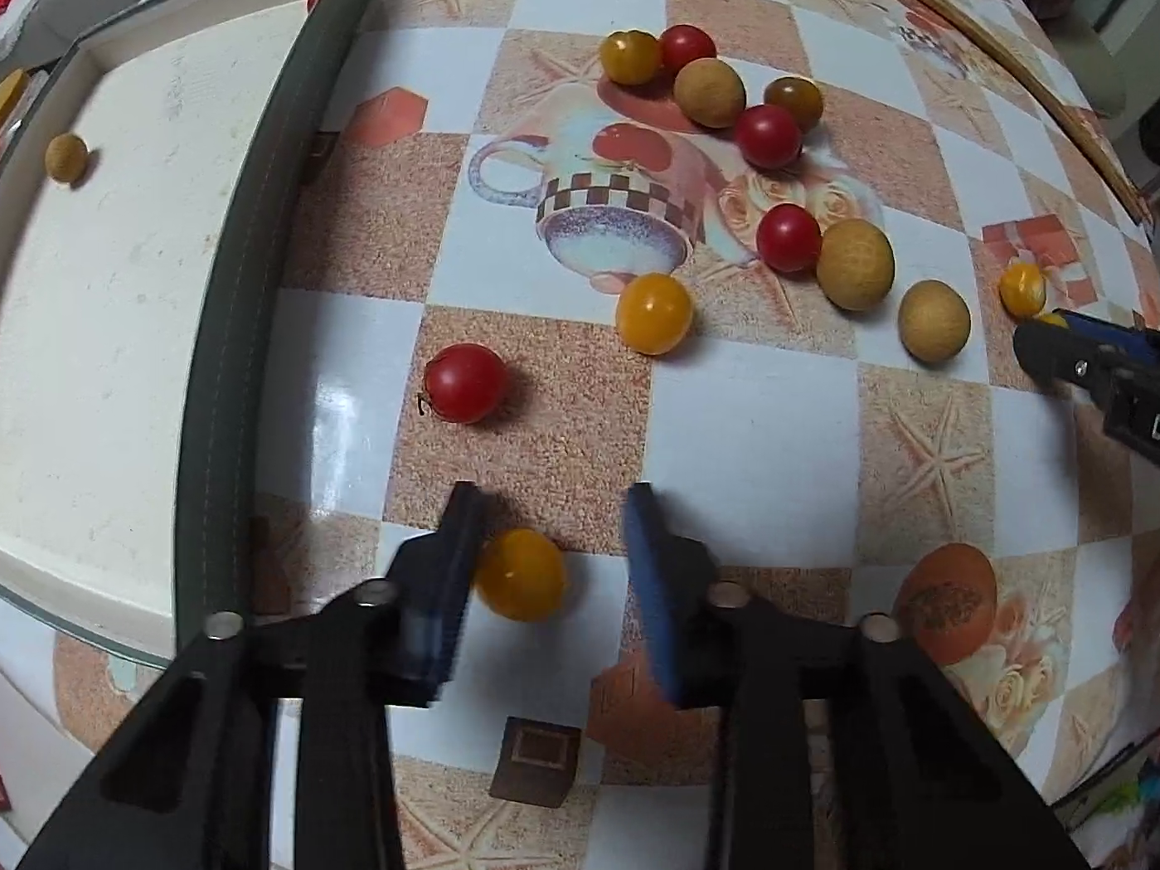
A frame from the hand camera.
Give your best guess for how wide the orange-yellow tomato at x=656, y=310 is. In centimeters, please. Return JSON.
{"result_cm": 1.9}

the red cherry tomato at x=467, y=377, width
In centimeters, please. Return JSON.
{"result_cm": 2.0}

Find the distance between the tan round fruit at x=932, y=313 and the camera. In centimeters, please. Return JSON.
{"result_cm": 12.1}

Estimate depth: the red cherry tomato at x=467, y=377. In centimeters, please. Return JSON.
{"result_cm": 12.0}

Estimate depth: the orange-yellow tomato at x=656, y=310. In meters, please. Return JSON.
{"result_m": 0.124}

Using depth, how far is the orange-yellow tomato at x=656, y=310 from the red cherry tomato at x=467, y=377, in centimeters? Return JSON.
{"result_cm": 4.9}

